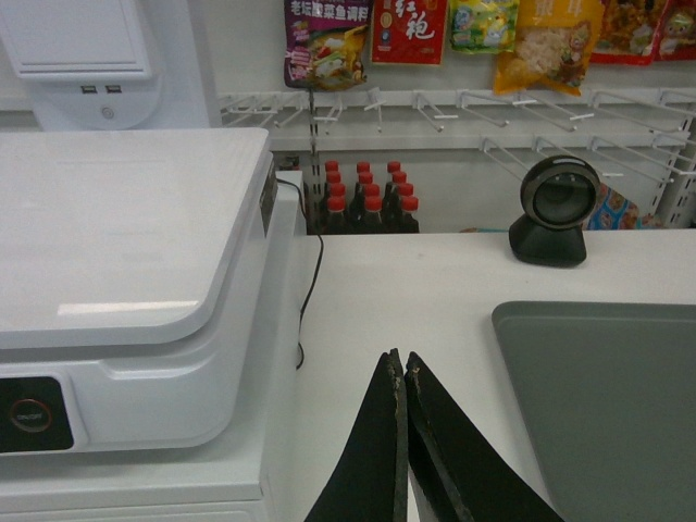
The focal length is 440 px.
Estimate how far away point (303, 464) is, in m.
0.332
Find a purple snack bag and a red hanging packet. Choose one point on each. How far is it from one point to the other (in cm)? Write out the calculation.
Purple snack bag: pixel (324, 42), depth ≈ 86.0 cm
Red hanging packet: pixel (408, 32), depth ≈ 87.2 cm
Offset in the image plane ≈ 16.8 cm
Depth offset = 87.2 - 86.0 = 1.2 cm
Distance = √(offset in the image plane² + depth offset²) = √(16.8² + 1.2²) = 16.8 cm
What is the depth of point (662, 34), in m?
0.909
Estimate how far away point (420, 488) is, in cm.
8.5
